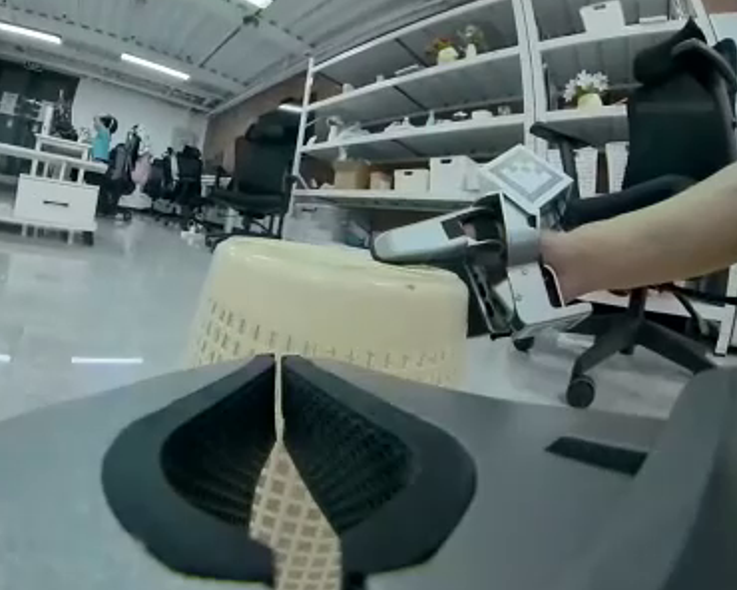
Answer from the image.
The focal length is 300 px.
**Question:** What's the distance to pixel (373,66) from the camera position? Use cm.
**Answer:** About 232.1 centimeters

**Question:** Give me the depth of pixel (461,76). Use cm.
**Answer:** About 172.5 centimeters

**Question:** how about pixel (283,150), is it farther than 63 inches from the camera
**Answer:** Yep

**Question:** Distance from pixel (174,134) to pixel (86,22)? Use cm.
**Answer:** About 262.8 centimeters

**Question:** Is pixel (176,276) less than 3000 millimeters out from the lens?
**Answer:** Yep

